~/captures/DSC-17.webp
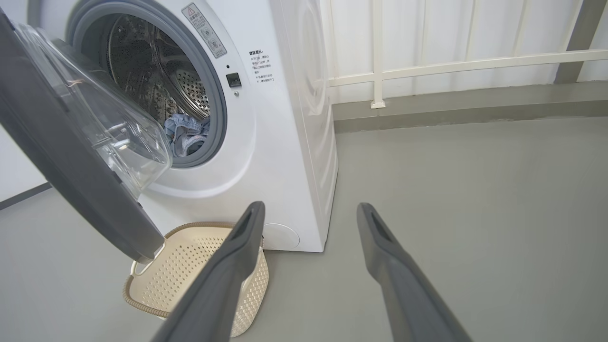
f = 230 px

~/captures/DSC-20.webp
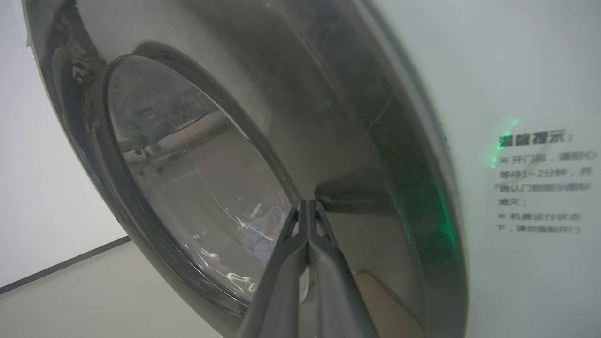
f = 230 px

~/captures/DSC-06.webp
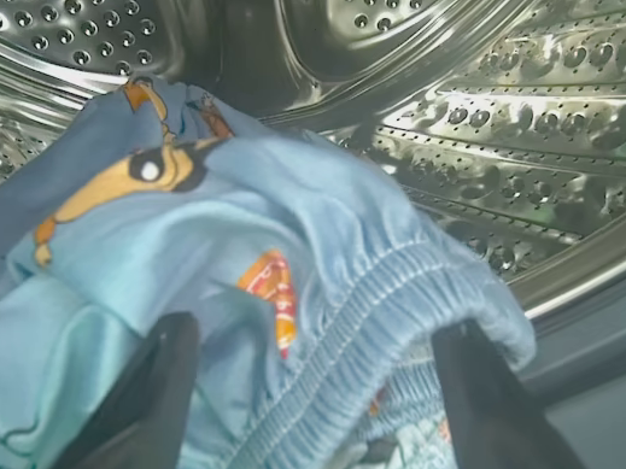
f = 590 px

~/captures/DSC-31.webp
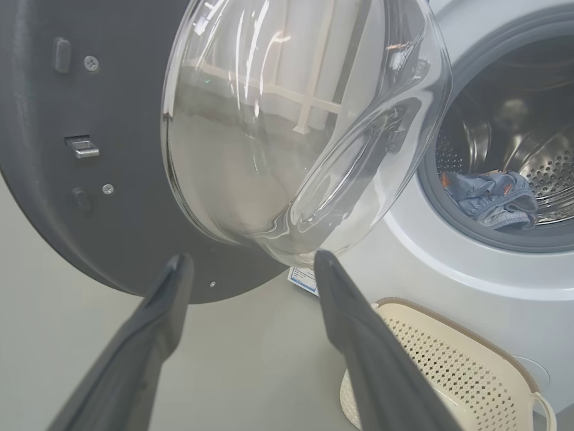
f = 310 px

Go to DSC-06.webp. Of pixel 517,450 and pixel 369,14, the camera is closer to pixel 517,450.
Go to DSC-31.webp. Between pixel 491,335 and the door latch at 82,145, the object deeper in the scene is pixel 491,335.
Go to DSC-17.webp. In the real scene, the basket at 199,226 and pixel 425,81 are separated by 113.5cm, point to point.
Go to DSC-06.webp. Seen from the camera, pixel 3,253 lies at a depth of 11.9cm.
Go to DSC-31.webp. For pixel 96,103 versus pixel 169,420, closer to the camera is pixel 96,103.
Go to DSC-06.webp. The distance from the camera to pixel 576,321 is 15.5cm.
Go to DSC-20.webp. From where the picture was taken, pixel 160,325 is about 71.1cm away.
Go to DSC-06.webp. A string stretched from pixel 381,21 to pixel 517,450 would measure 33.2cm.
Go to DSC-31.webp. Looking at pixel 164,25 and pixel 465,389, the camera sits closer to pixel 164,25.
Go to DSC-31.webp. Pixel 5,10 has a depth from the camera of 12.2cm.
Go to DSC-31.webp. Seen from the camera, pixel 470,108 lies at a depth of 71.2cm.
